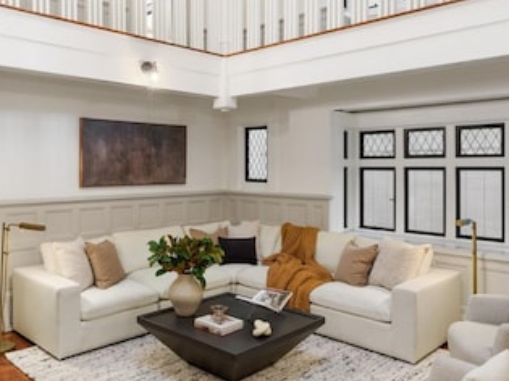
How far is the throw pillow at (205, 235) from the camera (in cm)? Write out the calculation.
Edge pixels: (188, 232), (218, 237)
Physical span ≈ 35.8 cm
Span in pixels = √((218 - 188)² + (237 - 232)²) = 30 px
Focal length ≈ 490 px
Depth = focal length · physical span / span in pixels = 490 · 35.8 / 30 = 584.7 cm
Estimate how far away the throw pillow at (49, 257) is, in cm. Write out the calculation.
Edge pixels: (47, 241), (49, 273)
Physical span ≈ 29.7 cm
Span in pixels = √((49 - 47)² + (273 - 241)²) = 32 px
Depth = focal length · physical span / span in pixels = 490 · 29.7 / 32 = 454.8 cm
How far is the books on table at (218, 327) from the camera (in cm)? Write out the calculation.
Edge pixels: (193, 324), (243, 326)
Physical span ≈ 36.6 cm
Span in pixels = √((243 - 193)² + (326 - 324)²) = 50 px
Depth = focal length · physical span / span in pixels = 490 · 36.6 / 50 = 358.7 cm
